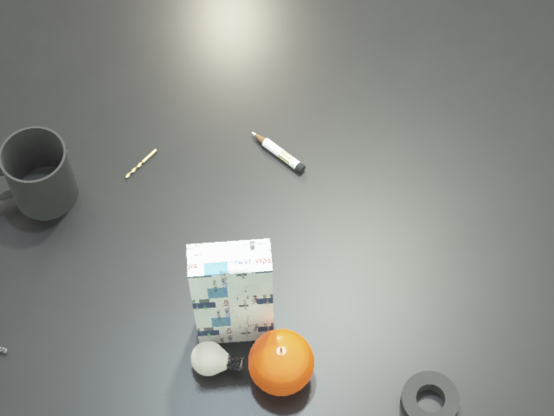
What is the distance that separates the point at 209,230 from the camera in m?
1.265

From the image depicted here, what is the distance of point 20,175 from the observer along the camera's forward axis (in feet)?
4.228

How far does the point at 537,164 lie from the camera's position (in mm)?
1311

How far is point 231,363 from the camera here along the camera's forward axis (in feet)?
3.789

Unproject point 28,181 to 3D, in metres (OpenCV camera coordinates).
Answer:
(-0.286, -0.030, 1.197)

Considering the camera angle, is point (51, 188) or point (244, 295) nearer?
point (244, 295)

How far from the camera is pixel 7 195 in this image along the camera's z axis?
1.262m

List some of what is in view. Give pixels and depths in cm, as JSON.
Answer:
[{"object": "box", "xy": [231, 289], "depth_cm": 107.2}]

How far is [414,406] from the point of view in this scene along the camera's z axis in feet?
3.725

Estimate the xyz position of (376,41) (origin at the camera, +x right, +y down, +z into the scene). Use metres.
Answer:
(0.134, -0.226, 1.409)

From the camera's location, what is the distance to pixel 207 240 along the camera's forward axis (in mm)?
1259

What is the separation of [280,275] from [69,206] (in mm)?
273

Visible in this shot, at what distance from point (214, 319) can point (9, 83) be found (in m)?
0.471

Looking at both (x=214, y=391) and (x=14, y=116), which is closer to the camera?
(x=214, y=391)

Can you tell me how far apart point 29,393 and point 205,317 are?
0.221m

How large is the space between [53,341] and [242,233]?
257mm

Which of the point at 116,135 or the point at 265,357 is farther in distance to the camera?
the point at 116,135

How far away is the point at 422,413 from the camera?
113.1 cm
